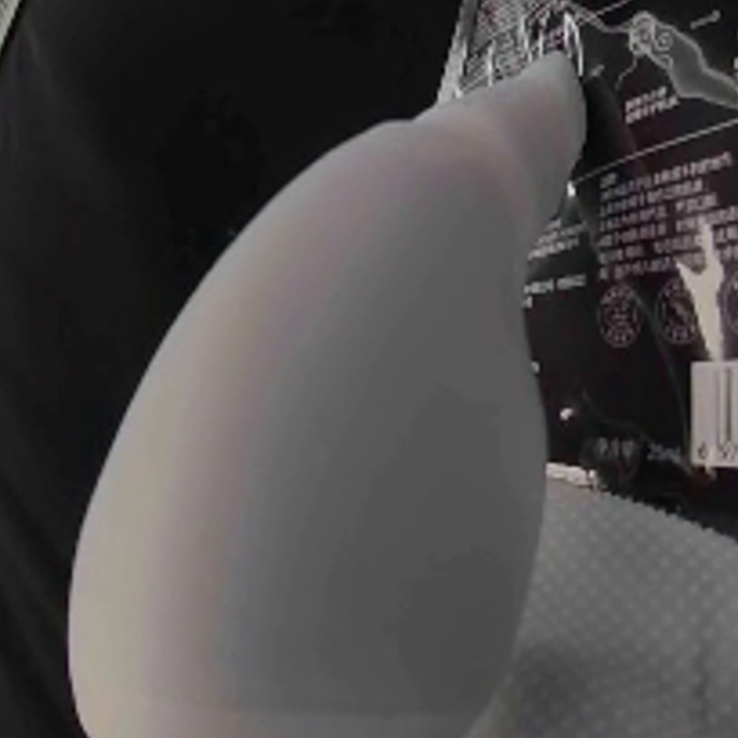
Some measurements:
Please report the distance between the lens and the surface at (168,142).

I'd say 72.1 cm.

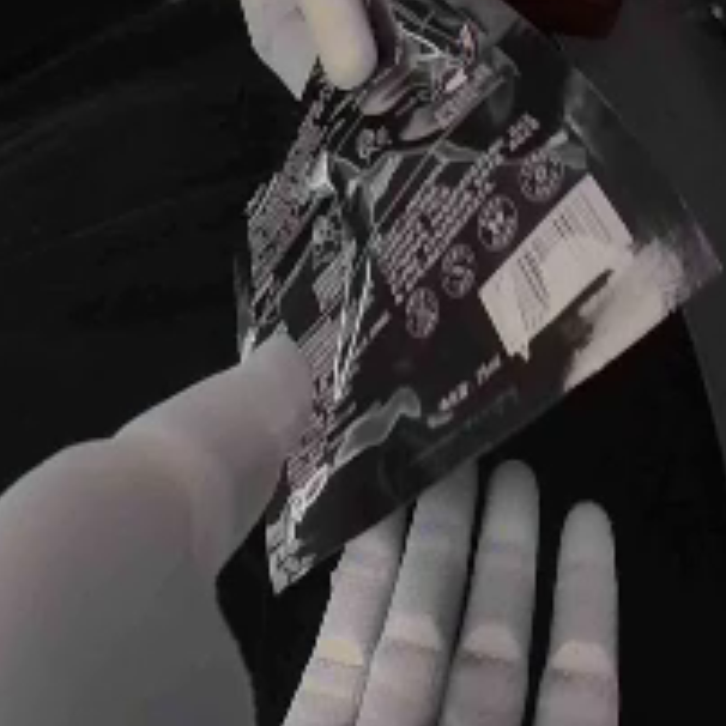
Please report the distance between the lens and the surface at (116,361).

I'd say 67.8 cm.

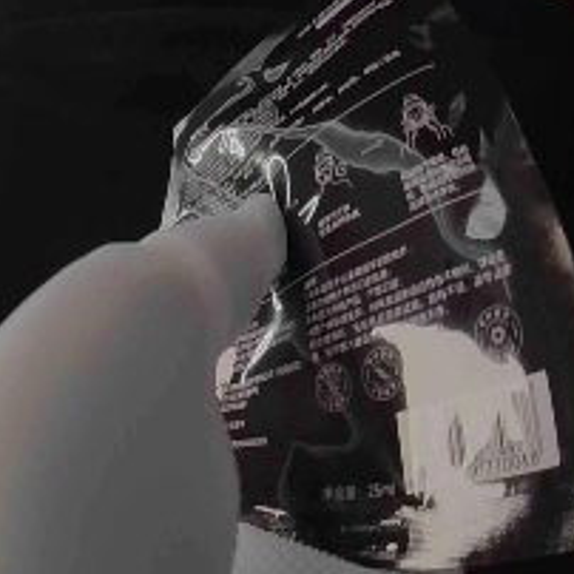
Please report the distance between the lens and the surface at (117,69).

I'd say 63.5 cm.

